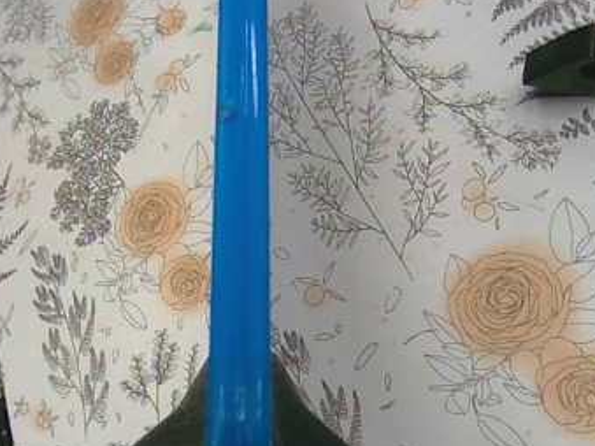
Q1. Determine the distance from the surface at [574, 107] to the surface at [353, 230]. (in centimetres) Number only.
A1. 9.8

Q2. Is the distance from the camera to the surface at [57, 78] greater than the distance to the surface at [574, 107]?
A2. Yes

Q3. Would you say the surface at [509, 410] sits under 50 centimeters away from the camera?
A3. Yes

